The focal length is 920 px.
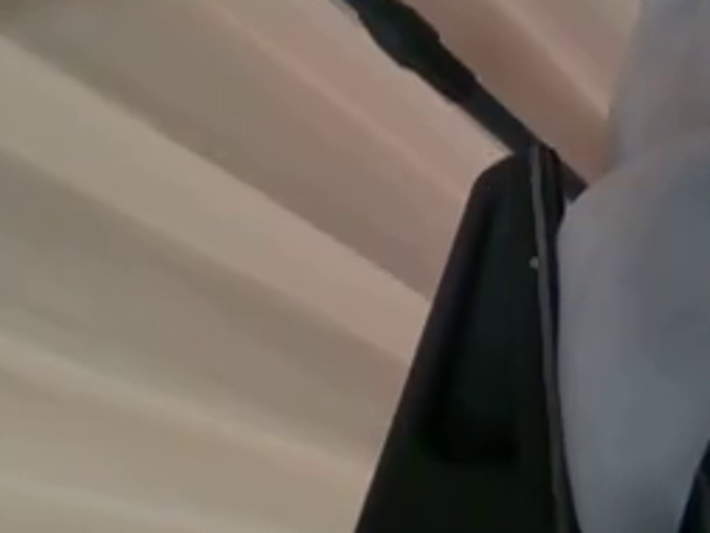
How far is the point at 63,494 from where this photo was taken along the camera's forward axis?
3.681 feet

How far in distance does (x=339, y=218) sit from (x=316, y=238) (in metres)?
0.029

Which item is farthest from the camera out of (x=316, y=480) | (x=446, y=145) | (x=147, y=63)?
(x=316, y=480)

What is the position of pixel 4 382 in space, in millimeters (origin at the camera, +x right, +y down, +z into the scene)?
(-345, 113, 981)

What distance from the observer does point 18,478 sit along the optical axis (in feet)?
3.552

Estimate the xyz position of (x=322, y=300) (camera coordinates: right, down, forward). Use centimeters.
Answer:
(-3.2, 3.5, 101.0)

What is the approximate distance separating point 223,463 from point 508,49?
619 millimetres

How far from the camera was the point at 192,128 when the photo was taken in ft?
2.642

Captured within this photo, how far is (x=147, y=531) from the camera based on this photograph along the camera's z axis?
1213 millimetres

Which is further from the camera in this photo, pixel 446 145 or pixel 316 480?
pixel 316 480

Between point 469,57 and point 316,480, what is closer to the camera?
point 469,57

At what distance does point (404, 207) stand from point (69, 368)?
372 millimetres

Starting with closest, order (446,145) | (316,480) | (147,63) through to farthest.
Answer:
(147,63), (446,145), (316,480)

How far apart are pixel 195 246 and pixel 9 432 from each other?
0.299m

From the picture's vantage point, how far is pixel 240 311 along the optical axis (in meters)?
1.003

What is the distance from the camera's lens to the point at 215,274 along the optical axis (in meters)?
0.961

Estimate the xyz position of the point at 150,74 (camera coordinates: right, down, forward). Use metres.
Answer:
(-0.163, -0.158, 0.769)

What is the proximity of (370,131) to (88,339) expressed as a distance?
13.49 inches

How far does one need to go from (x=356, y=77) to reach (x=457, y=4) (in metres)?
0.117

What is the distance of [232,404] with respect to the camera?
1076mm

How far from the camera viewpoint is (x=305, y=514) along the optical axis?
128.9 centimetres

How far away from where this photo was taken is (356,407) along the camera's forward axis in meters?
1.156
